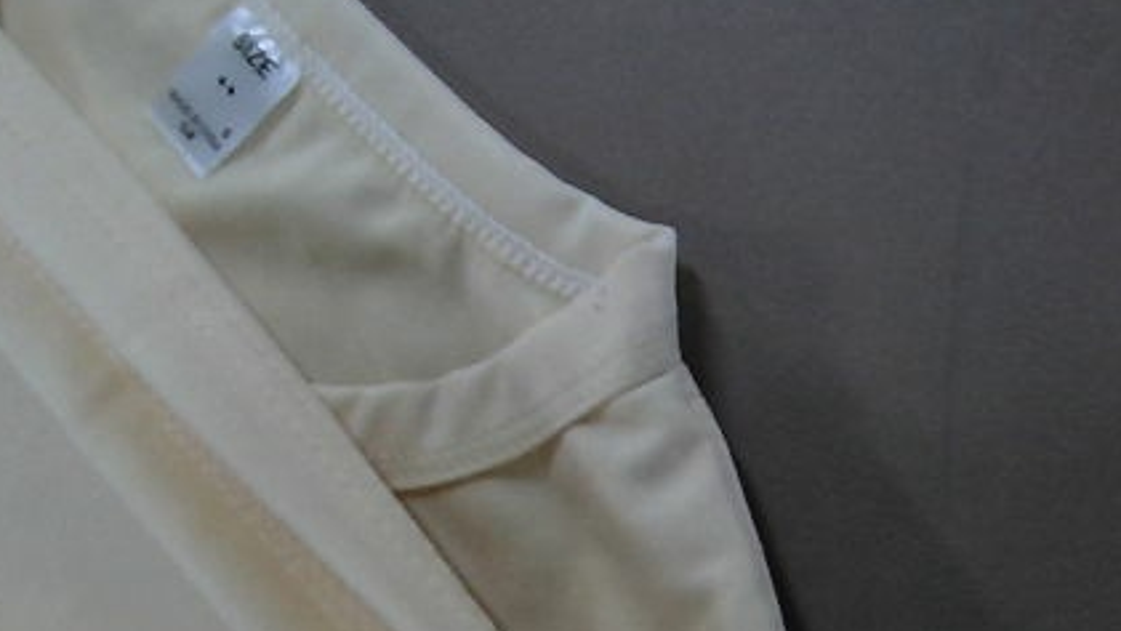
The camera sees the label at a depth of 0.217 metres.
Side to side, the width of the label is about 0.026 metres.
